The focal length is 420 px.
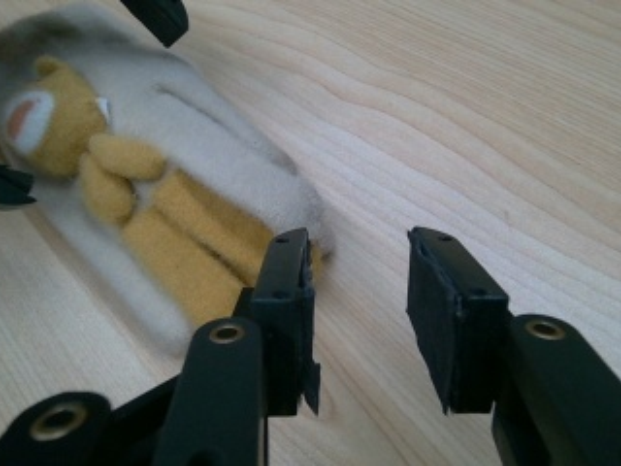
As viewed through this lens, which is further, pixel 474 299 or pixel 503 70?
pixel 503 70

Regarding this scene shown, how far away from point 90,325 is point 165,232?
0.057 meters

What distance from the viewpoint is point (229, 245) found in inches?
5.84

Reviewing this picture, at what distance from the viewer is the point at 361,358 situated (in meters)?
0.150

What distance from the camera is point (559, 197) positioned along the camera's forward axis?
0.169 meters

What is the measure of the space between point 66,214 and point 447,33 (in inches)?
7.97

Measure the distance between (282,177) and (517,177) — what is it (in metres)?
0.102

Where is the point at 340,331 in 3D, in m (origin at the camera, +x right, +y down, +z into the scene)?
(0.011, 0.036, 0.156)

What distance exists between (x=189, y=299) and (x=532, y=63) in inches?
7.60

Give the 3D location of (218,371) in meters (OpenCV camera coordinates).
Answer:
(-0.013, 0.020, 0.062)

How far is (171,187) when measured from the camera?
15.0 centimetres

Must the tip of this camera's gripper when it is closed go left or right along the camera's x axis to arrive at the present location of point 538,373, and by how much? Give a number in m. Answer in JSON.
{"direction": "right", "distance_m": 0.021}

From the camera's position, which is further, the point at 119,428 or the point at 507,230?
the point at 507,230

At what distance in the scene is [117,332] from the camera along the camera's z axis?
6.62 inches

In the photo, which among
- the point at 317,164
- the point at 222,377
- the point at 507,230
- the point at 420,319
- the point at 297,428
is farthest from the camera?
the point at 317,164

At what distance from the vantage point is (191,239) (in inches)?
5.94

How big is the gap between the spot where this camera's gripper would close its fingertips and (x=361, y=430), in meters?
0.064

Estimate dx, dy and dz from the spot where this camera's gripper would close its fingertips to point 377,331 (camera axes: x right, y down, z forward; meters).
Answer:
(0.012, 0.027, 0.042)

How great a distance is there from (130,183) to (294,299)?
0.347 feet

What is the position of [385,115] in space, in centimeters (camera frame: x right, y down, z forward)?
(3.6, -5.6, 19.9)

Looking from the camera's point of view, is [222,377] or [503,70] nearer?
[222,377]

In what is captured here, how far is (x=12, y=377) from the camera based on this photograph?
0.166 m

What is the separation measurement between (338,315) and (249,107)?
11.6cm

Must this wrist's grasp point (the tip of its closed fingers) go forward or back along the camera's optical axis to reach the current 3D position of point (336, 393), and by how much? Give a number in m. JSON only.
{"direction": "forward", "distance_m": 0.034}

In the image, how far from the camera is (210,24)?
24.6 centimetres

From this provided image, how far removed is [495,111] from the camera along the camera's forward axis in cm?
19.2

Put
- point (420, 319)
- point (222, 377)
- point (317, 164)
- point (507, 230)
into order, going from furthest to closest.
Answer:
point (317, 164) > point (507, 230) > point (420, 319) > point (222, 377)
